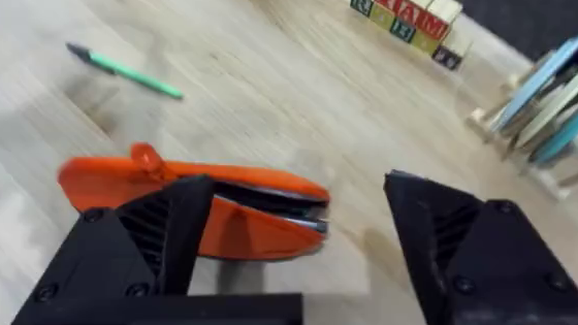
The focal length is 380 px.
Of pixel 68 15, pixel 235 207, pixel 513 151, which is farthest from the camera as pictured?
pixel 68 15

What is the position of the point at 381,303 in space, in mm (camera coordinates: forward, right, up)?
(359, 88, -134)

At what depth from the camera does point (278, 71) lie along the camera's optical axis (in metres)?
0.435

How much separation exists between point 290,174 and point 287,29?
223mm

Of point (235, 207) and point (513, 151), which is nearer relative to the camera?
point (235, 207)

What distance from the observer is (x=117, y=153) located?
0.396 metres

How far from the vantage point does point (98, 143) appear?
39.9cm

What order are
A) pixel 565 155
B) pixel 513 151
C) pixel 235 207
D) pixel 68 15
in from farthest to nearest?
1. pixel 68 15
2. pixel 513 151
3. pixel 565 155
4. pixel 235 207

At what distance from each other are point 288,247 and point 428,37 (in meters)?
0.288

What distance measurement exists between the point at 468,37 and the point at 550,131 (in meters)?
0.146

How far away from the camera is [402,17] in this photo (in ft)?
1.401

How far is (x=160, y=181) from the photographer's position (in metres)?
0.300

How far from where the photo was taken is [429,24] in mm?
409

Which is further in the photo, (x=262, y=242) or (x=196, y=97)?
(x=196, y=97)

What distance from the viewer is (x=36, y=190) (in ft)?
1.250

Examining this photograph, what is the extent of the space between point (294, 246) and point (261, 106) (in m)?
0.172

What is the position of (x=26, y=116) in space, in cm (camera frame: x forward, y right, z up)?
(40.6, -28.0, 5.0)

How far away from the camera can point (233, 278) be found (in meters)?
0.361

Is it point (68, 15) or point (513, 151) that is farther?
point (68, 15)

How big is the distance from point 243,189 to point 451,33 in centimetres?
30.6

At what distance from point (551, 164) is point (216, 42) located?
391 mm

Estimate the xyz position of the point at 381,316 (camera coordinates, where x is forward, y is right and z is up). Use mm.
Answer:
(356, 87, -145)

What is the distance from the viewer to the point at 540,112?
1.107 ft
